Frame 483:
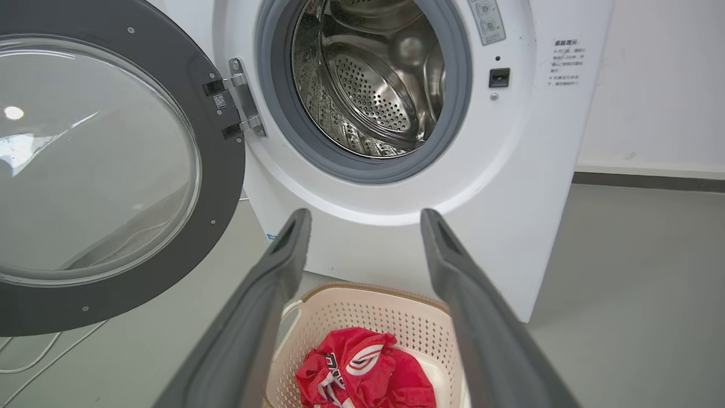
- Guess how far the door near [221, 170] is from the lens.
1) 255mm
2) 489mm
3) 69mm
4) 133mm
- 2)
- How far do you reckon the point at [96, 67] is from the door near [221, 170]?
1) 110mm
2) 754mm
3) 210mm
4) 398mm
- 3)
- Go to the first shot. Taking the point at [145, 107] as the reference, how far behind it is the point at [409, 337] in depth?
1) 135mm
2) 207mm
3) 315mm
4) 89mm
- 1)
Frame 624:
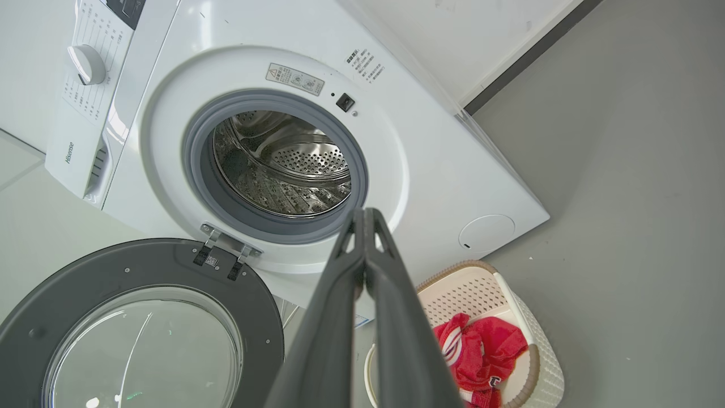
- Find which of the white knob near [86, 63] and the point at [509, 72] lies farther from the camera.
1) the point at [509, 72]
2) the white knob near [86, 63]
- 1)
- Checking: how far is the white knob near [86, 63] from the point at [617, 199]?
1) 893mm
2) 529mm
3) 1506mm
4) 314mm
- 1)
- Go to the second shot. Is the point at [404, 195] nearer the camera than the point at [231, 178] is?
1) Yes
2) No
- 1)
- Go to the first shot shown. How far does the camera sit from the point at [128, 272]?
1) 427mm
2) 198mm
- 1)
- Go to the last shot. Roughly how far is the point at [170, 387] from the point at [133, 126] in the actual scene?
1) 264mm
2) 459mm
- 2)
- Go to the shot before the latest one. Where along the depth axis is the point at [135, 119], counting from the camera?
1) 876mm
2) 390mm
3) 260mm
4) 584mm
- 2)
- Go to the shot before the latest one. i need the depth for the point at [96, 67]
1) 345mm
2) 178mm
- 1)
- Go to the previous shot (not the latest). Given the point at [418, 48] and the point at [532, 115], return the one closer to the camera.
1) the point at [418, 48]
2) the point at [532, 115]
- 2)
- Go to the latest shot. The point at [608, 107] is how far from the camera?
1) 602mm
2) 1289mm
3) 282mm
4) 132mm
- 1)
